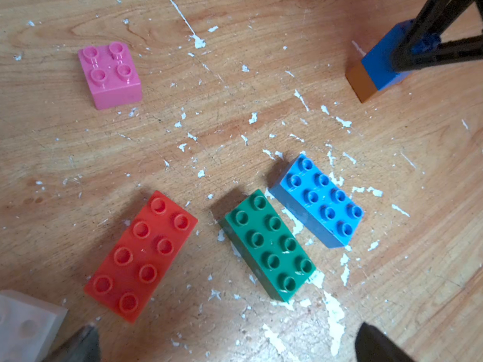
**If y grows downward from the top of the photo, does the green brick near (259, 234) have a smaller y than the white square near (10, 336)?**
yes

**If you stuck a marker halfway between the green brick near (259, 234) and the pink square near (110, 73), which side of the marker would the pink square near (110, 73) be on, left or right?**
left

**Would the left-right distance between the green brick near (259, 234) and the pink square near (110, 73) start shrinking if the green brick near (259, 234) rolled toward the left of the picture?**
yes

